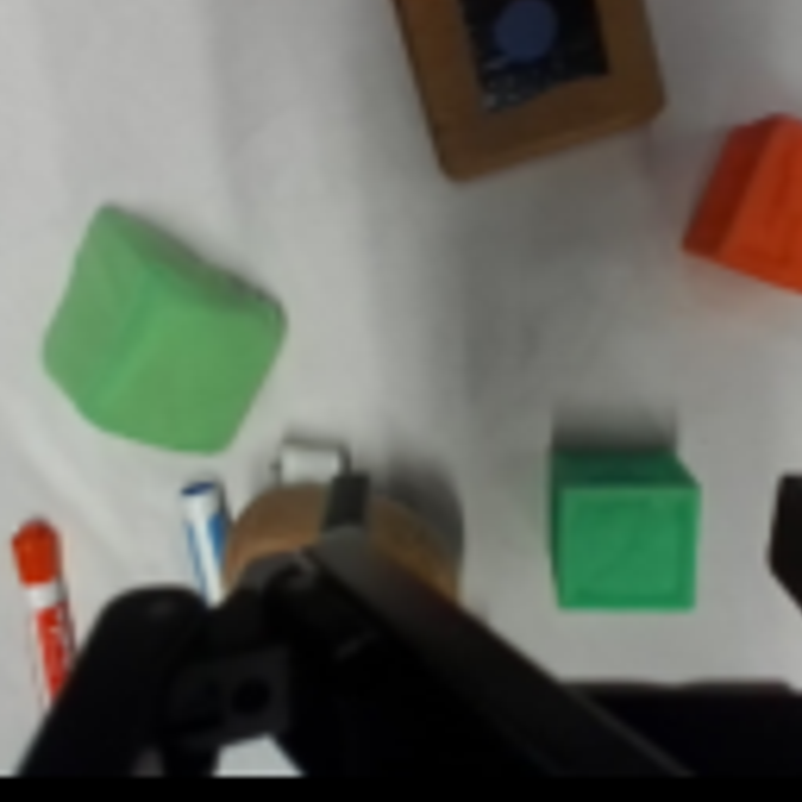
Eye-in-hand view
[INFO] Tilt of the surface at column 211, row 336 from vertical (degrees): 51
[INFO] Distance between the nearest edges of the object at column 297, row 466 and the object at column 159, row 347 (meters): 0.024
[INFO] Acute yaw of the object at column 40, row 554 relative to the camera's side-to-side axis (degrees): 84
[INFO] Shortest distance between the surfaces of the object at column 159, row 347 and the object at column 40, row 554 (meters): 0.080
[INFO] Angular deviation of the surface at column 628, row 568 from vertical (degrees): 88
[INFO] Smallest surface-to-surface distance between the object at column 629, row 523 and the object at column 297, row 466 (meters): 0.090
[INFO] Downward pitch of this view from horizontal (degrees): 76
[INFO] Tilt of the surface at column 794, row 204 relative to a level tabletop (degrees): 1
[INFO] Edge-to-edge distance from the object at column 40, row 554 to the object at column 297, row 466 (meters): 0.124
